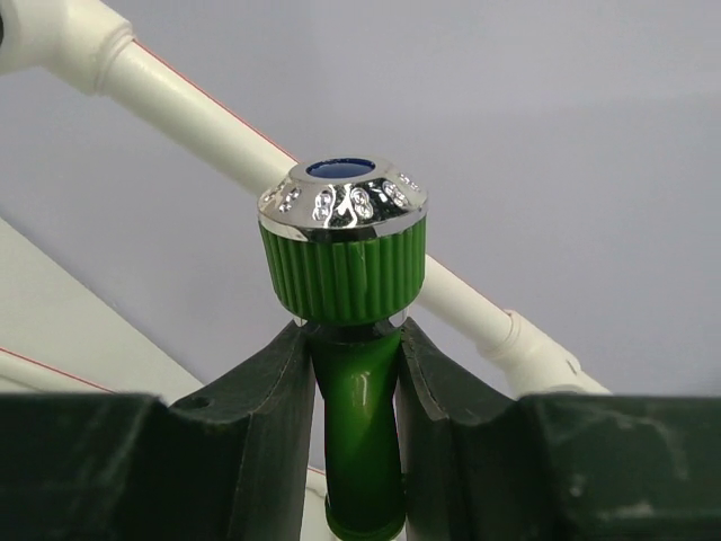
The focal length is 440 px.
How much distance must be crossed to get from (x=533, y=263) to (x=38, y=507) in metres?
0.518

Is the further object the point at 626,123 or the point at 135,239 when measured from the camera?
the point at 135,239

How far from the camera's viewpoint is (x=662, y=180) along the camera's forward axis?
456 mm

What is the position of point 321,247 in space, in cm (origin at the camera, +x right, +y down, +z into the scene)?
(-0.8, -0.5, 9.1)

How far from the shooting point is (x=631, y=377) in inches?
20.15

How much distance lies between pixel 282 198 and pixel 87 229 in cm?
60.6

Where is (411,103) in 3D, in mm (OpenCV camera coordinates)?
(54, -181, 479)

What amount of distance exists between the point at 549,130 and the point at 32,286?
63.8 centimetres

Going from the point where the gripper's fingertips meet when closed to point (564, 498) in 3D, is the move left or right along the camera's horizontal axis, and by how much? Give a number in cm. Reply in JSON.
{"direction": "right", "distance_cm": 1.7}

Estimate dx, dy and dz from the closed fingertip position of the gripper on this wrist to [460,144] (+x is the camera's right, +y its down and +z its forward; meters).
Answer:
(0.110, -0.155, 0.331)

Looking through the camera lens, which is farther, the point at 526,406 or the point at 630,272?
the point at 630,272

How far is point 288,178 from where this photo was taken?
0.327 ft

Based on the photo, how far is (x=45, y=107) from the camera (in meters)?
0.553

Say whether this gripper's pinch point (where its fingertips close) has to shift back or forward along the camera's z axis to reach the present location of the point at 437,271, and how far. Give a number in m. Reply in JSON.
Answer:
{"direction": "forward", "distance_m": 0.075}

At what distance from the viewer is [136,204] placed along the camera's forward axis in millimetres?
566

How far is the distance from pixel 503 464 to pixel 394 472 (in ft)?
0.084

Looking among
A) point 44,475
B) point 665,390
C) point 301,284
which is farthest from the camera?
point 665,390

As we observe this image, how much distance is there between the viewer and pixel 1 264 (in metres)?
0.540

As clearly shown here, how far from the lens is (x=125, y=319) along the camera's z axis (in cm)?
60.9

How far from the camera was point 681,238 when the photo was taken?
1.534ft

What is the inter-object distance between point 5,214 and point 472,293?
2.194 feet

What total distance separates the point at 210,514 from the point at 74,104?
2.155 ft

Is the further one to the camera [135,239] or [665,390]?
[135,239]

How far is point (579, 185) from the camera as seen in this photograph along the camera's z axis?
47.1cm

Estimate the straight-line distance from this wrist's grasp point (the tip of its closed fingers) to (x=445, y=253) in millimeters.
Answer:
379

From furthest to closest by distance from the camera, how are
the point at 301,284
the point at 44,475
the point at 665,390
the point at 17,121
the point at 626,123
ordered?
the point at 17,121 > the point at 665,390 > the point at 626,123 > the point at 301,284 > the point at 44,475

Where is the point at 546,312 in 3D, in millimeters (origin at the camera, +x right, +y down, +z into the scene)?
(214, 50, 510)
